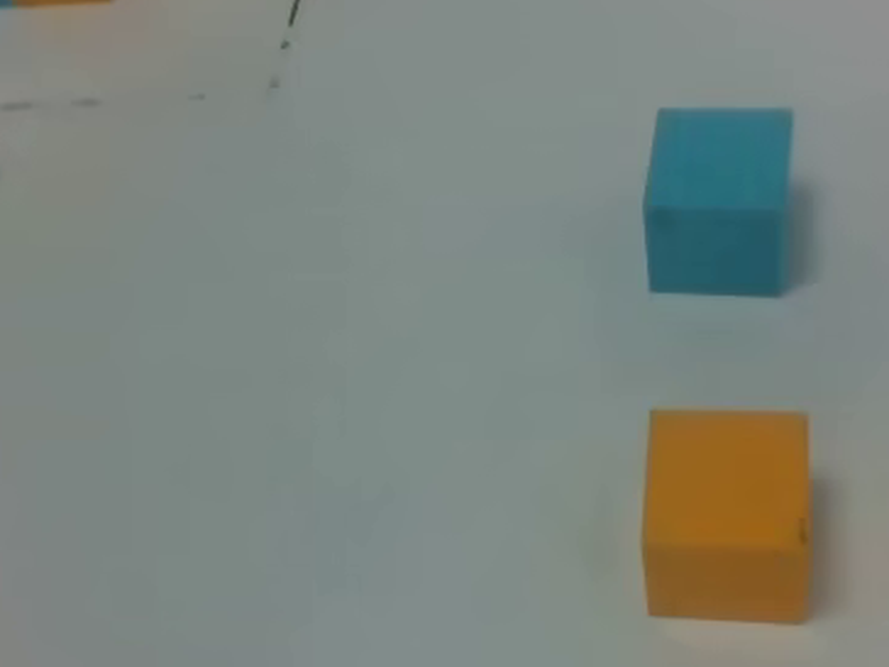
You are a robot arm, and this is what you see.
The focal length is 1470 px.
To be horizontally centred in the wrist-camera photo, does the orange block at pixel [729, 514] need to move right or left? left
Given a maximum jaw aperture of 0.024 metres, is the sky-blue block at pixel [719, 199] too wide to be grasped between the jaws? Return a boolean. True
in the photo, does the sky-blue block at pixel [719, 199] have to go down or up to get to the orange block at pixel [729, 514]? down
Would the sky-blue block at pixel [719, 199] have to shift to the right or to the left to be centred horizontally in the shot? left
